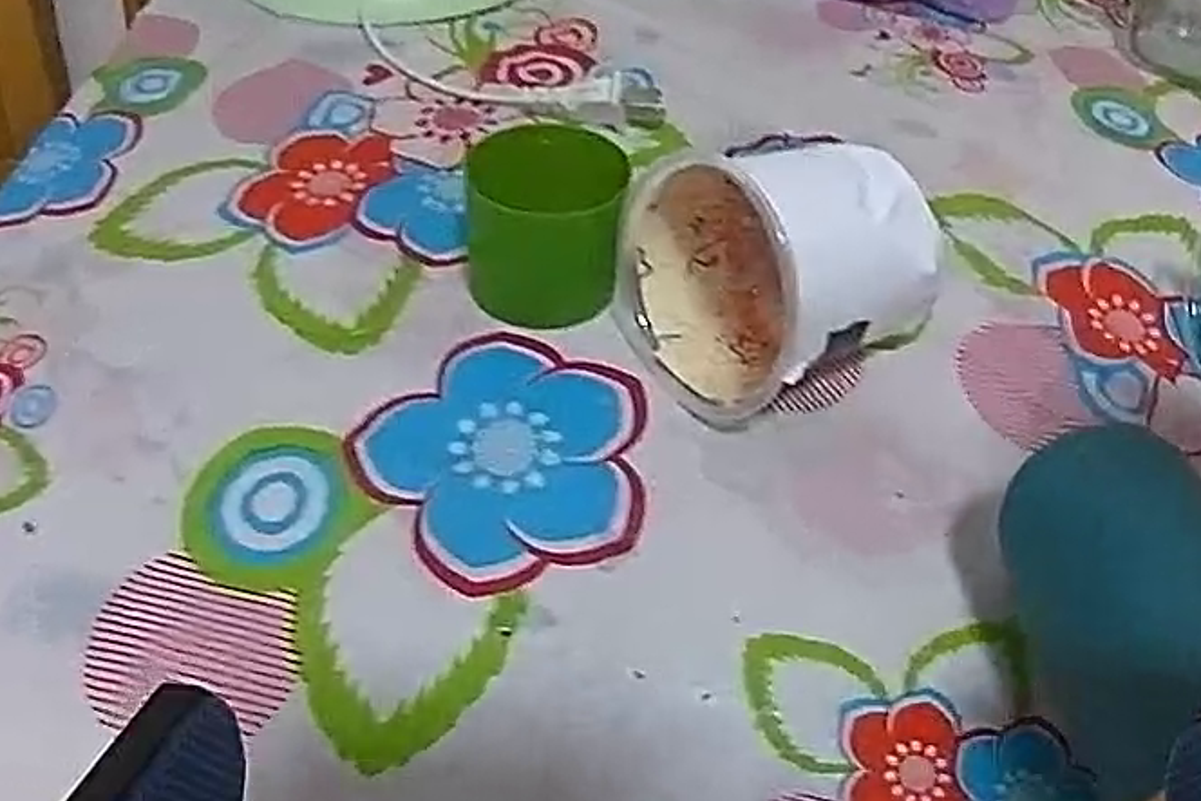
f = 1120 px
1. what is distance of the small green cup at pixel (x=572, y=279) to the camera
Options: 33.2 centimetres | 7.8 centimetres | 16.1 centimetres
33.2 centimetres
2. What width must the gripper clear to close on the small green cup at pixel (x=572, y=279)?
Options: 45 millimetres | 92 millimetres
45 millimetres
